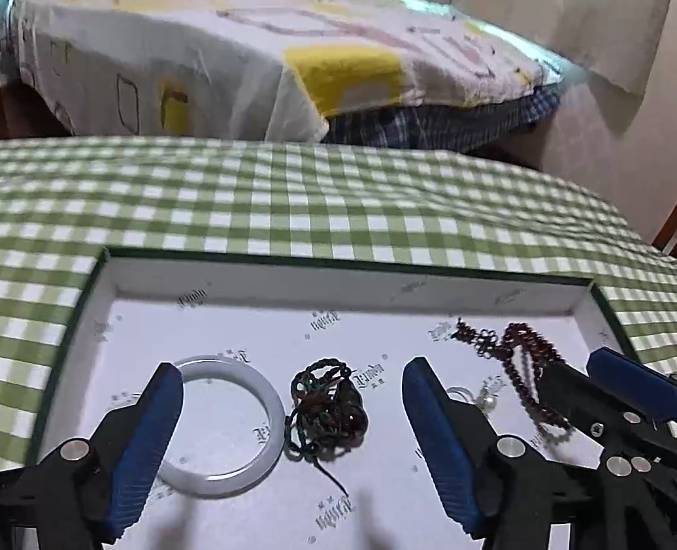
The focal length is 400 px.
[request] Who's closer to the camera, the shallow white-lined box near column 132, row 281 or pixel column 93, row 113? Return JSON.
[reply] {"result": "shallow white-lined box near column 132, row 281"}
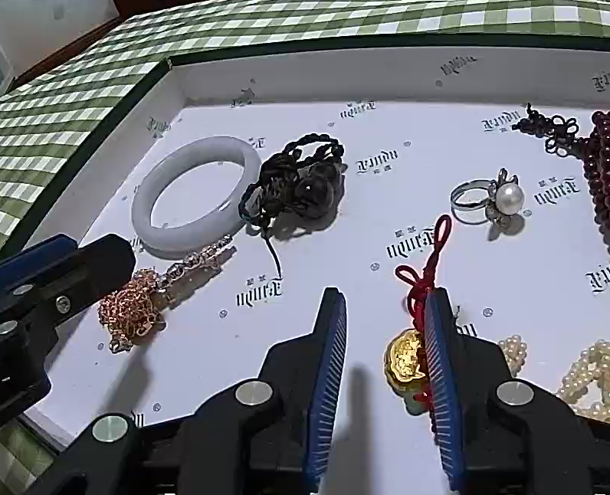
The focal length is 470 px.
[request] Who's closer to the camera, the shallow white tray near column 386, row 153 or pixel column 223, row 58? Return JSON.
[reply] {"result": "shallow white tray near column 386, row 153"}
